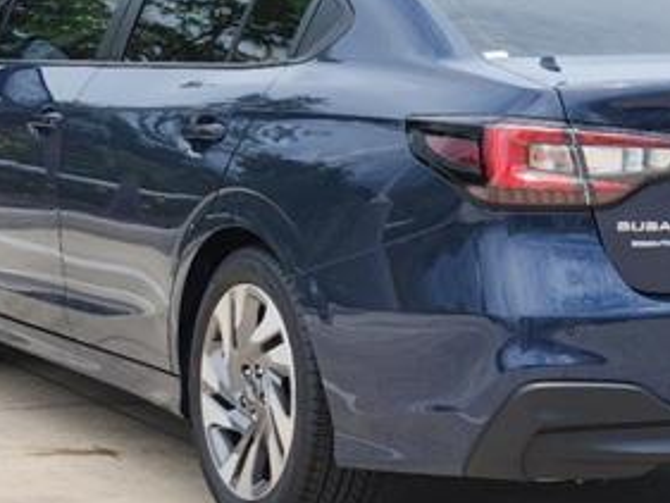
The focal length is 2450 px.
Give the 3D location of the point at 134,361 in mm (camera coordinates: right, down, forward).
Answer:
(-556, 304, 6860)

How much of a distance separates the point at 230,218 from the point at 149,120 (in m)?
0.62

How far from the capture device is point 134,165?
6.73 metres

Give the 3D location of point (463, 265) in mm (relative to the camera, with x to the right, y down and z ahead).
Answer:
(288, 32, 5469)

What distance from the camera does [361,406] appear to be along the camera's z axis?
573 cm

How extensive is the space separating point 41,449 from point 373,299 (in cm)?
201

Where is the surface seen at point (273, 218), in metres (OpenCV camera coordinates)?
(-0.15, -0.08, 6.01)

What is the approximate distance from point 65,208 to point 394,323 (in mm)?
1816

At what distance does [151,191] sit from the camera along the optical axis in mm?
6621

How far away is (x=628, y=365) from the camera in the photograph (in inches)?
213

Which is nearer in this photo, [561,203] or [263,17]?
[561,203]

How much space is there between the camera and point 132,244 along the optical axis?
6739 millimetres

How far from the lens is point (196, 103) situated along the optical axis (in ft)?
21.4

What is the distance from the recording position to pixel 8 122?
7.57 meters

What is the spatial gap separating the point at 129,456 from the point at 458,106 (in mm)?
2152

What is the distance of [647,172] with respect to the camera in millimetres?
5432

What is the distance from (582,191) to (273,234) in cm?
93

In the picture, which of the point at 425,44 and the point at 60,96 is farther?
the point at 60,96

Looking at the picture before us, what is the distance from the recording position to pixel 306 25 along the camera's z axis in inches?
249

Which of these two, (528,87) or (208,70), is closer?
(528,87)

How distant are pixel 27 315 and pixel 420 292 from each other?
7.54 ft
